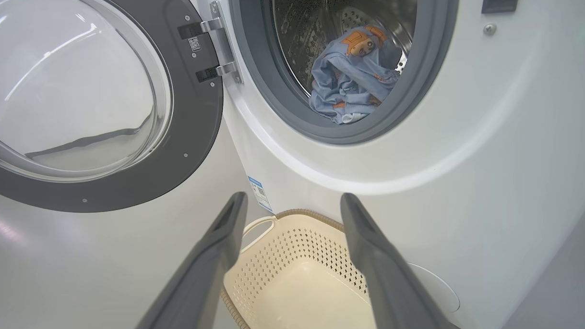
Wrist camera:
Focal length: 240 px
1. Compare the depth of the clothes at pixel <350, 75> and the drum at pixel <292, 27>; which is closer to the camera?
The clothes.
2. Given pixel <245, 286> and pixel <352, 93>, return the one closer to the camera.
Pixel <352, 93>.
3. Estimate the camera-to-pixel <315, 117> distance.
437 mm.
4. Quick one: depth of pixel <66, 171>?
381 mm.
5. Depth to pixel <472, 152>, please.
228 mm.
